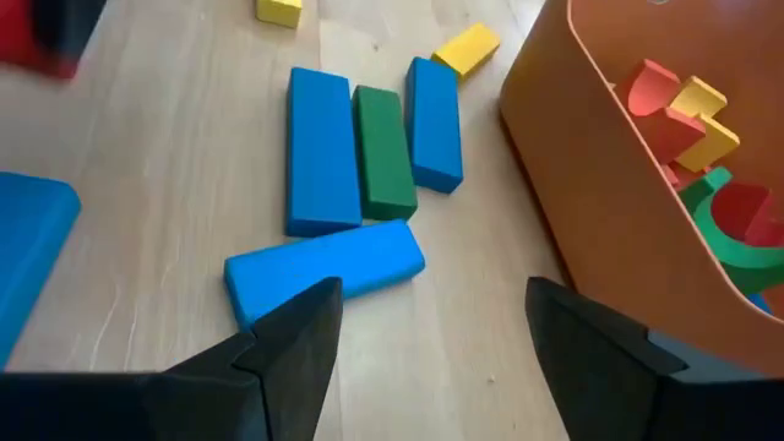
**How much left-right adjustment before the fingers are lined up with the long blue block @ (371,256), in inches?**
Left by 0.8 inches

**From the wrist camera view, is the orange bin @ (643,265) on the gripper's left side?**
No

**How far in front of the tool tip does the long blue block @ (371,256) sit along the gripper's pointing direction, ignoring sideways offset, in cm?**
About 4.9 centimeters

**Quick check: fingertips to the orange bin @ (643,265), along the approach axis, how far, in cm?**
About 5.3 centimeters

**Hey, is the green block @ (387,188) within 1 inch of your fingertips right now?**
No

